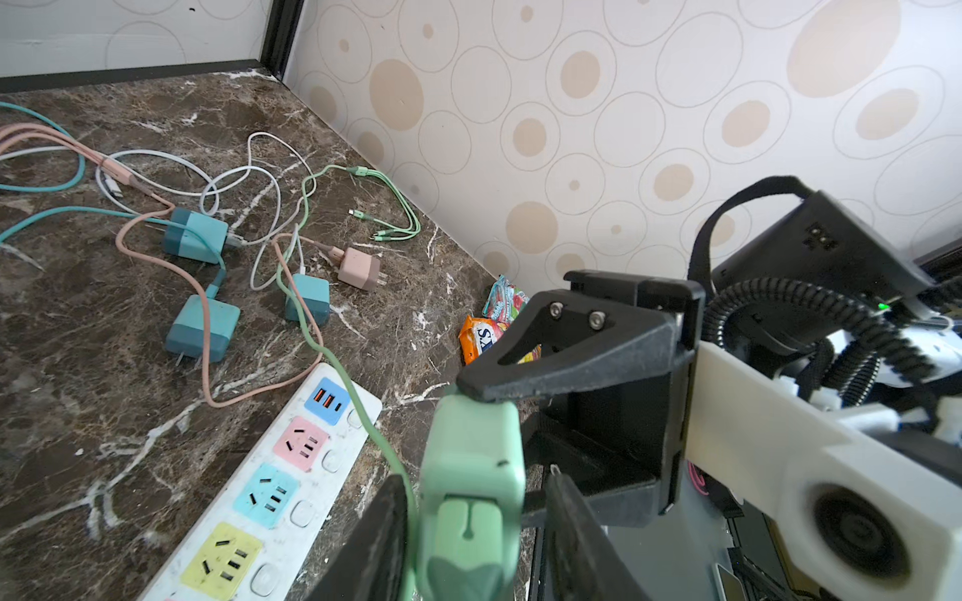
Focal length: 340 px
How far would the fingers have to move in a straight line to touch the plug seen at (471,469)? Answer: 19 mm
